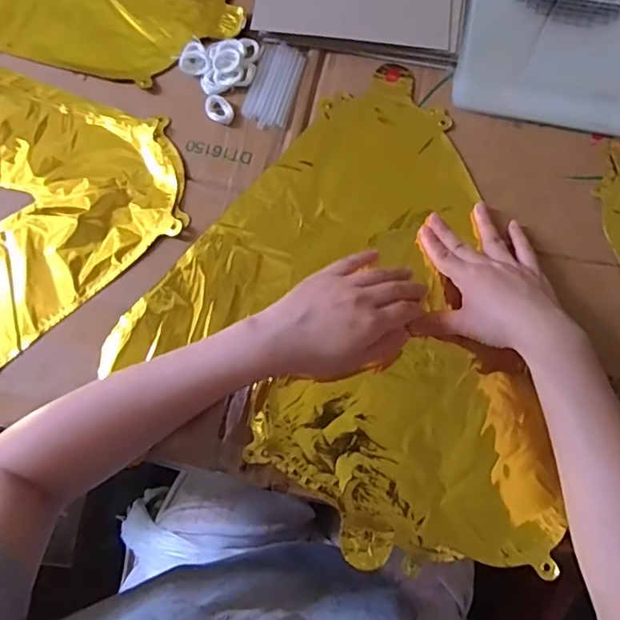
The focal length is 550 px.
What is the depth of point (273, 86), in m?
0.532
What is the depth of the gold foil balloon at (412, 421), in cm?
48.6
